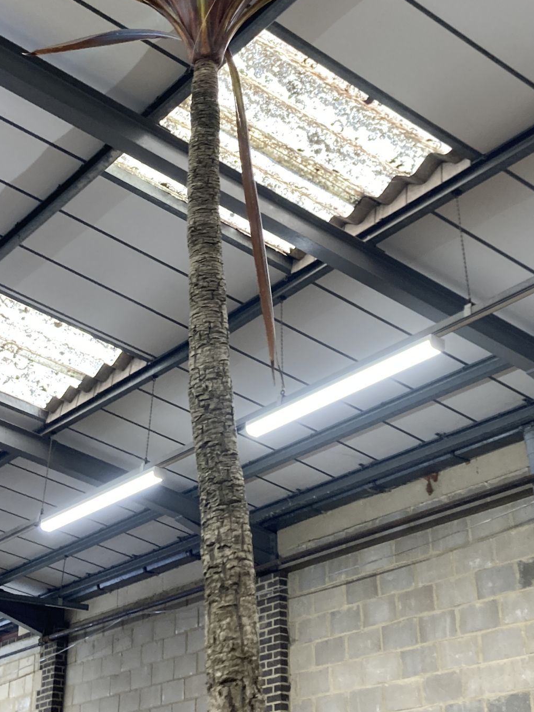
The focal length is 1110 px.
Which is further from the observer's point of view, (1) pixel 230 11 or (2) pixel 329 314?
(2) pixel 329 314

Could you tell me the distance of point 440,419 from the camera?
25.4 ft

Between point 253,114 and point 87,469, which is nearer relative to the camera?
point 253,114

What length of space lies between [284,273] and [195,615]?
15.5 feet

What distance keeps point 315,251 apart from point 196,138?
3.88m

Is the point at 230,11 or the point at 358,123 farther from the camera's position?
the point at 358,123

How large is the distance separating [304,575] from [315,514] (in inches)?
19.2

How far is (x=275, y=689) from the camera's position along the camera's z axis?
9.04 metres

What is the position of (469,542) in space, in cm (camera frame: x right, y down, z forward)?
(138, 126, 781)

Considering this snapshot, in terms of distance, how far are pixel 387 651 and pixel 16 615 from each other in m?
5.06

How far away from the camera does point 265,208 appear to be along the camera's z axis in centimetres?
550

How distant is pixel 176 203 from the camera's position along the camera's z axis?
6.00 metres

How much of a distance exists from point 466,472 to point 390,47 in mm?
4042

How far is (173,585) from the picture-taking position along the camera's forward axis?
34.8 feet

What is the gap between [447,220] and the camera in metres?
5.75

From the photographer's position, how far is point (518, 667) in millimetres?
7280

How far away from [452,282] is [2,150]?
2588mm

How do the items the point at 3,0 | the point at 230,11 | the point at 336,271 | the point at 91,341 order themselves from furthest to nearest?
the point at 91,341
the point at 336,271
the point at 3,0
the point at 230,11

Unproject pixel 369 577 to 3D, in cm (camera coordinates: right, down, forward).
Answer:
(76, 163, 854)

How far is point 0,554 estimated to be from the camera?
1144 cm

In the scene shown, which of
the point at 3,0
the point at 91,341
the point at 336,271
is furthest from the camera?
the point at 91,341

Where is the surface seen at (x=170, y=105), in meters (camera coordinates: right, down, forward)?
(-0.47, -1.22, 5.28)

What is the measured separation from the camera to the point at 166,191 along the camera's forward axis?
19.7 feet
